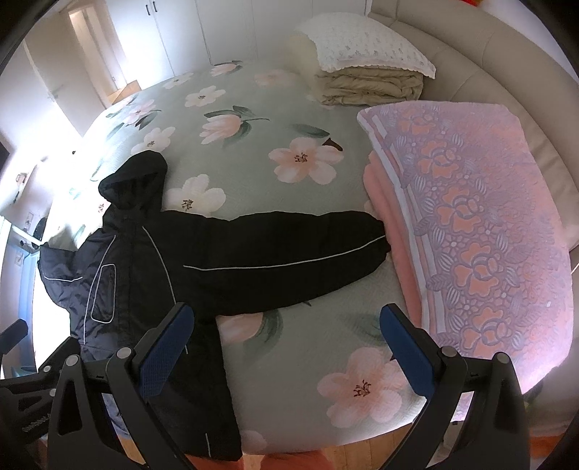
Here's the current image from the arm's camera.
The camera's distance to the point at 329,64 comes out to 55.7 cm.
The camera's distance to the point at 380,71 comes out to 59.8 cm.
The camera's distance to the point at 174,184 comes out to 60.8 cm.
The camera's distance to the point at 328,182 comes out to 59.7 cm.
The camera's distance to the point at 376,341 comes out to 43.1 cm.
